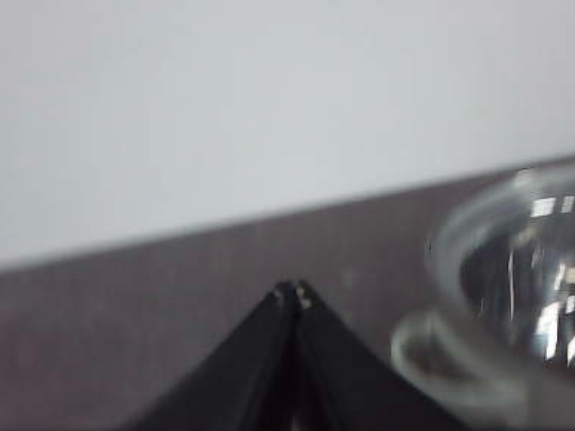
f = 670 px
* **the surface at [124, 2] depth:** 0.729 m
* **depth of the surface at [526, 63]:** 0.816 m
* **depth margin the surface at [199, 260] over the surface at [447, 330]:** 0.417 m
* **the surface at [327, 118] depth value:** 0.812 m
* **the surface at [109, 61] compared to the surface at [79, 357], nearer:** The surface at [79, 357]
